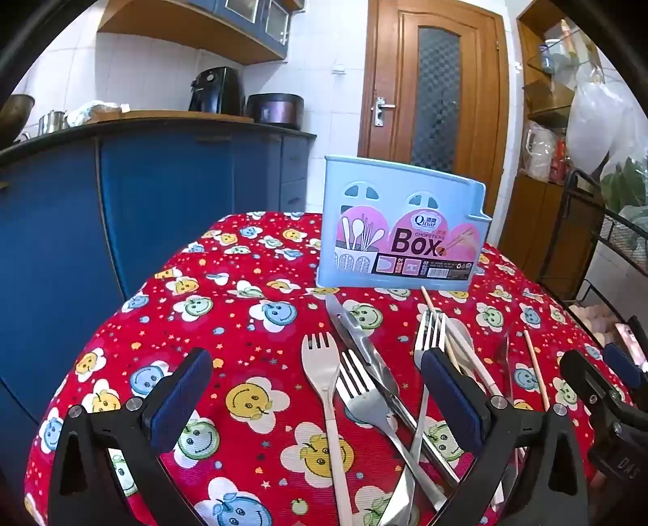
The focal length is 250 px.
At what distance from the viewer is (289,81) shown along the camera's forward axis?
1188 millimetres

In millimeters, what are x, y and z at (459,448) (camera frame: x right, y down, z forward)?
(85, 104, 108)

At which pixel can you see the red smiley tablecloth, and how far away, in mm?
(243, 308), 208 mm

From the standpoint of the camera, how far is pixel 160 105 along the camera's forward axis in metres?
0.761

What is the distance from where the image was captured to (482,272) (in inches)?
13.60

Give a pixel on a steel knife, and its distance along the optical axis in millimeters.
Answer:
[361, 344], 186 millimeters

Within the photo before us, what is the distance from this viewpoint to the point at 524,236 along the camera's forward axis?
2.834 feet

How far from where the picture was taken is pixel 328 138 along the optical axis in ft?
4.325

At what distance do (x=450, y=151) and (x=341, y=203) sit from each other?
132.5 centimetres

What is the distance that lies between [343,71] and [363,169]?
1.413 meters

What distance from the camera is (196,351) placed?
0.329ft

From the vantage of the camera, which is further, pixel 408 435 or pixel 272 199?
pixel 272 199

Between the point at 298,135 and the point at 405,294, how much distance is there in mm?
1188

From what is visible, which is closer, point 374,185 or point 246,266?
point 374,185

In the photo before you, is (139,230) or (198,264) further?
(139,230)

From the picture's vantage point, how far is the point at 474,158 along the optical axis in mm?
1106

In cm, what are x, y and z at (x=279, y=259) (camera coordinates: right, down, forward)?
(-5.2, -2.4, 33.0)

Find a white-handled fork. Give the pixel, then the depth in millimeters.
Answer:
(324, 376), 155 millimeters

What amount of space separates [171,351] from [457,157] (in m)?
1.517

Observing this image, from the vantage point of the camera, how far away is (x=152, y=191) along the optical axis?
0.460 metres
